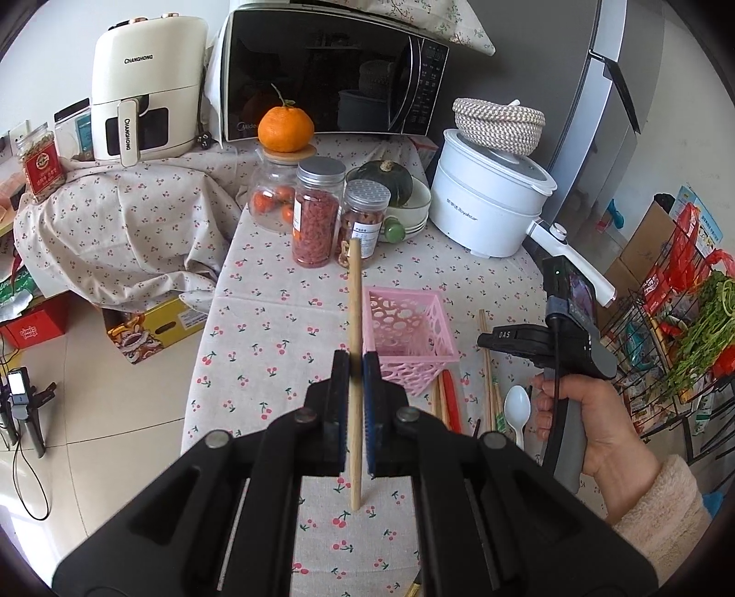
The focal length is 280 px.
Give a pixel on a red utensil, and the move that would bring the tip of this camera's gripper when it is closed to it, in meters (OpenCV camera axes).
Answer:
(453,399), offset (0.111, 0.091, 0.158)

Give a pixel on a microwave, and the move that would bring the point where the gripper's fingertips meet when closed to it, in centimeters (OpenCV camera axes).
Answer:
(331, 73), offset (-4.1, -41.5, 26.2)

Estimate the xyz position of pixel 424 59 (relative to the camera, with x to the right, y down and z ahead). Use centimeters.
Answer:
(14.2, -47.1, 42.5)

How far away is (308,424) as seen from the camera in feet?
0.244

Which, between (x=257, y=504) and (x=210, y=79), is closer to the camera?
(x=257, y=504)

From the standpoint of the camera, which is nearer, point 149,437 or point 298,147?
point 298,147

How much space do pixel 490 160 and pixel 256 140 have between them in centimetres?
41.8

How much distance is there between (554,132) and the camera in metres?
0.445

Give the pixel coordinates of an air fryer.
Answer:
(143, 88)

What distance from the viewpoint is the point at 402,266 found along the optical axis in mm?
436

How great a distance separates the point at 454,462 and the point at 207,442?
0.066 metres

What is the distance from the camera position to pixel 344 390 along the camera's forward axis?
0.092m

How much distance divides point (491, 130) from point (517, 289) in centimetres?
28.0

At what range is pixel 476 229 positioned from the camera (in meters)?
0.447

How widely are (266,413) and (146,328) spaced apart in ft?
1.467

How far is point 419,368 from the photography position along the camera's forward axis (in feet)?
0.768

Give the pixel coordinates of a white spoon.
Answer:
(517, 410)

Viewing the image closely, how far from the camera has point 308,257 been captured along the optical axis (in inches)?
15.07

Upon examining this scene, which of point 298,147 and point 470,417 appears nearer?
point 470,417

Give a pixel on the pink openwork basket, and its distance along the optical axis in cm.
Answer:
[404, 321], 28.4 cm

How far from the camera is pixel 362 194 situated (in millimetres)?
334

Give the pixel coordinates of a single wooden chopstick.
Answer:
[353,294]

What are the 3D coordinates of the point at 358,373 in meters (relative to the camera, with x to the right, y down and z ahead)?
(0.001, 0.036, 0.117)
